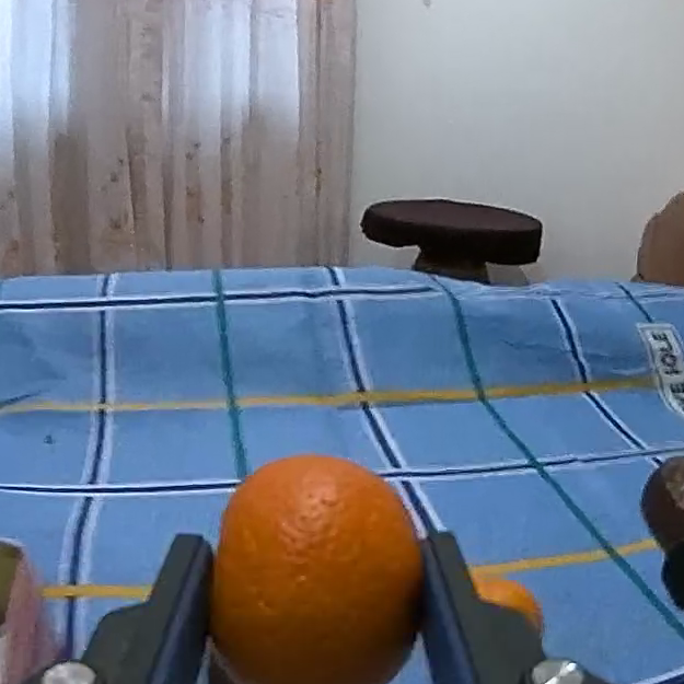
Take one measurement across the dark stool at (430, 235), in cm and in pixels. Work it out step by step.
True size ≈ 59.5 cm
Edges: (360, 224), (540, 253)
Apparent size = √((540 - 360)² + (253 - 224)²) = 182 px
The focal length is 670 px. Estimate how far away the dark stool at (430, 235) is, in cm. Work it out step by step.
Depth = focal length · true size / apparent size = 670 · 59.5 / 182 = 219.0 cm
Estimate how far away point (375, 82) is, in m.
2.434
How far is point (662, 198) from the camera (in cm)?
220.3
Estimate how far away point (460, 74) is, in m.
2.339
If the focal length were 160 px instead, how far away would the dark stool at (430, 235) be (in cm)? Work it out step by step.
Depth = focal length · true size / apparent size = 160 · 59.5 / 182 = 52.3 cm
